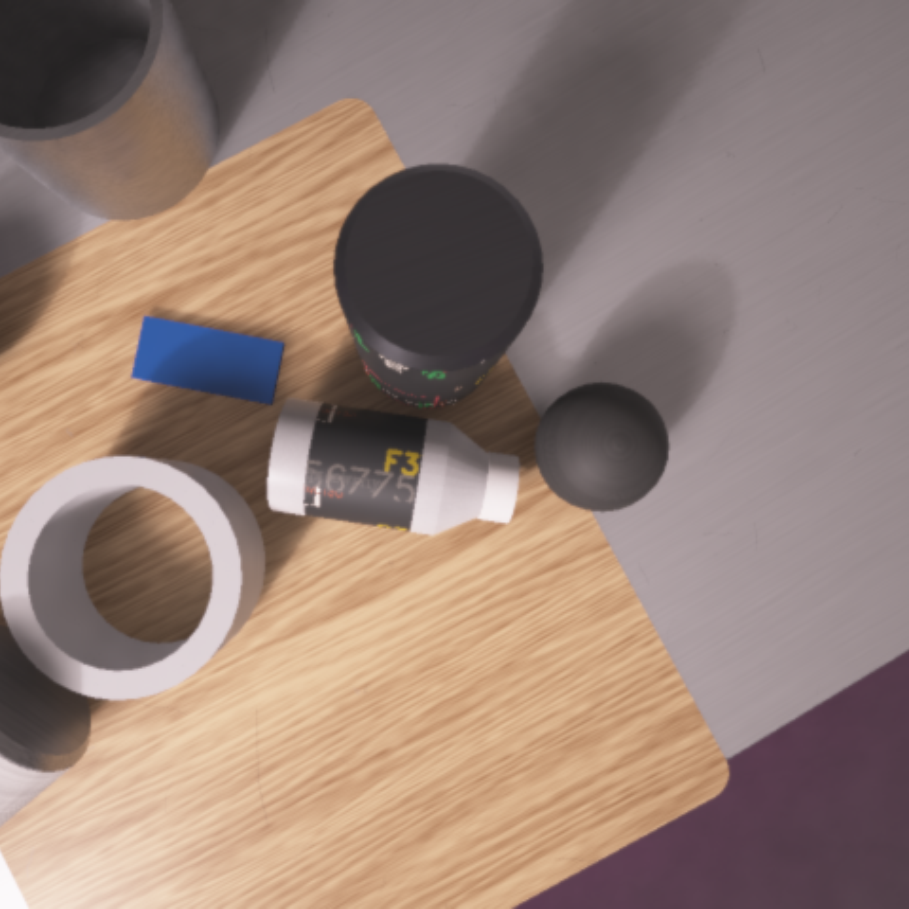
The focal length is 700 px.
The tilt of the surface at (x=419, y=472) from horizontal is 2°.
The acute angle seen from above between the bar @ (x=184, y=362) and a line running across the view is 11°.
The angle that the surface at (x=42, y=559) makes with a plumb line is 0°.
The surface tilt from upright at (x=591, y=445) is 68°.
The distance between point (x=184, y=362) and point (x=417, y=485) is 13 cm.
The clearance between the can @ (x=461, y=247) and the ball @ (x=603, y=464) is 3 cm.
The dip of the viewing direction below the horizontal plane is 86°.
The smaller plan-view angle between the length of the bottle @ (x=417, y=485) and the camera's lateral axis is 9°.
